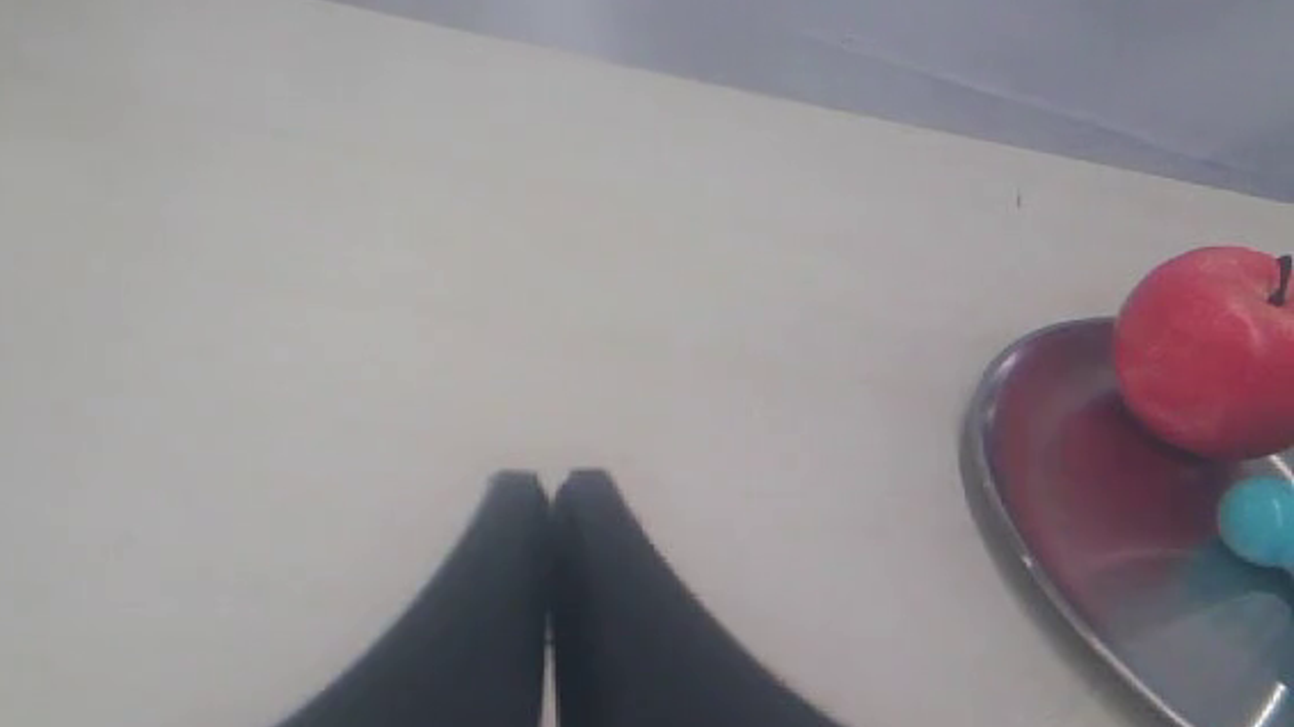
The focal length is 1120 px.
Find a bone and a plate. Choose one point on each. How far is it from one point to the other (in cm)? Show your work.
Bone: at (1263, 517), depth ≈ 38.2 cm
Plate: at (1052, 517), depth ≈ 38.7 cm
Gap in the image plane ≈ 6.8 cm
Depth gap = 38.7 - 38.2 = 0.5 cm
Straight-line distance = √(gap in the image plane² + depth gap²) = √(6.8² + 0.5²) = 6.8 cm
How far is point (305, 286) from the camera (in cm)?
43.9
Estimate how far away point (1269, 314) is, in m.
0.392
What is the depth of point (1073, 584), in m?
0.361
